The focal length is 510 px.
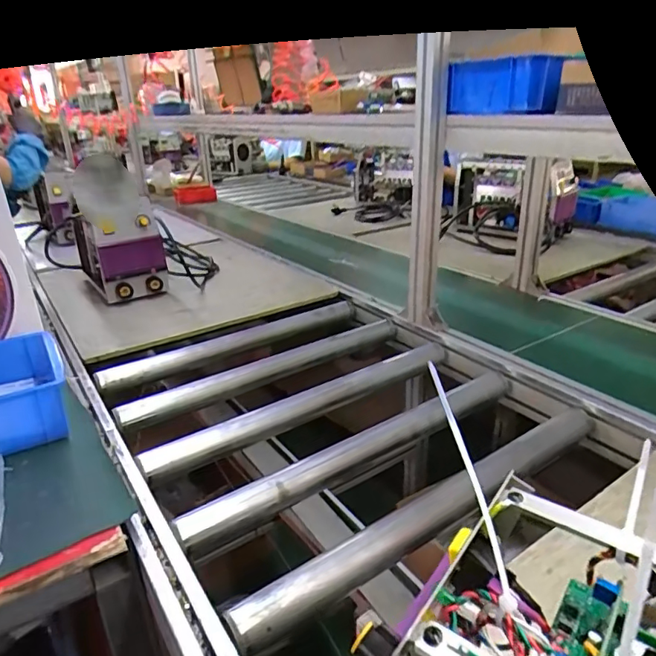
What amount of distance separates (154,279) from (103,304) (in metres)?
0.14

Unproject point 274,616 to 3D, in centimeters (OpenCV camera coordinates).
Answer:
(-5.2, 28.1, 49.9)

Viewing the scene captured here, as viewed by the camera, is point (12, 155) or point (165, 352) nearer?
point (165, 352)

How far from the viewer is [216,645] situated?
452 mm

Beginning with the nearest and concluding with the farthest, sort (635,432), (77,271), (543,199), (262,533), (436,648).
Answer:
(436,648), (635,432), (262,533), (543,199), (77,271)

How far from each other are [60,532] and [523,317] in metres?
1.12

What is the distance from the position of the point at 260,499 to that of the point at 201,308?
77.0 cm

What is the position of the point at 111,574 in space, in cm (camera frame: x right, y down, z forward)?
(-23.2, 26.4, 55.1)

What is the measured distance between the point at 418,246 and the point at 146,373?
58.4cm

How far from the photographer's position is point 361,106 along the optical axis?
127.4 centimetres

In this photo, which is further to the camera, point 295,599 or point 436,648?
point 295,599

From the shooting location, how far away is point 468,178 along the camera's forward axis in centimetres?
175.9

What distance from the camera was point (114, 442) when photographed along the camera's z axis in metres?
0.72

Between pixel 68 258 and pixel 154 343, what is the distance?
86.6 cm

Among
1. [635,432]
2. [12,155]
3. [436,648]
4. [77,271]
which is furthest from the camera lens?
[12,155]

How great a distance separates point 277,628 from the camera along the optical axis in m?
0.50

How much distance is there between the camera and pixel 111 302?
1.22 m

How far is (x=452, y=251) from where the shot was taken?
1.68 metres

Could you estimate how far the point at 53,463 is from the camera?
2.126 feet

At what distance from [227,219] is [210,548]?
5.822ft

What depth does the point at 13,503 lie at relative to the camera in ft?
1.93

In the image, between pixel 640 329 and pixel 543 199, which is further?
pixel 543 199

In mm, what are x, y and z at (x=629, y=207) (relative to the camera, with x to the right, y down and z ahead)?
(992, -395, 1689)
